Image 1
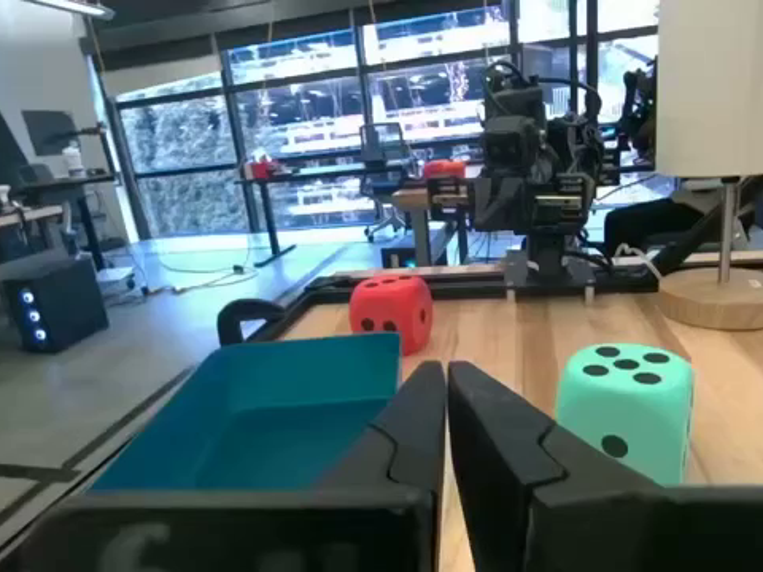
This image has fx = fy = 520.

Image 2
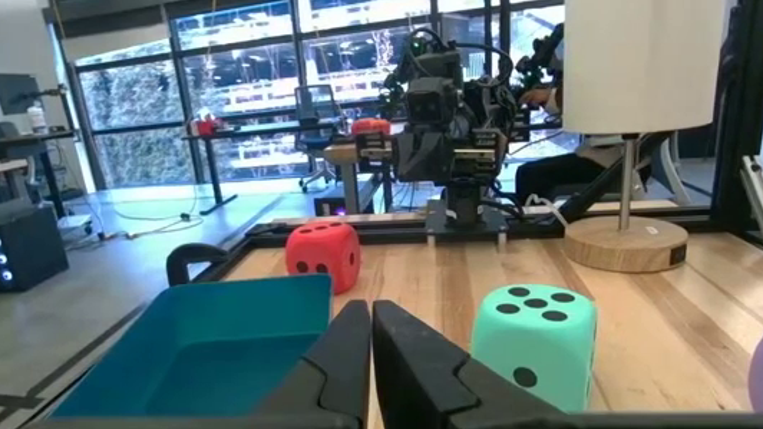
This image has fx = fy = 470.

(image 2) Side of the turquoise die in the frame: right.
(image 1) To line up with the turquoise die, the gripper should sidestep right.
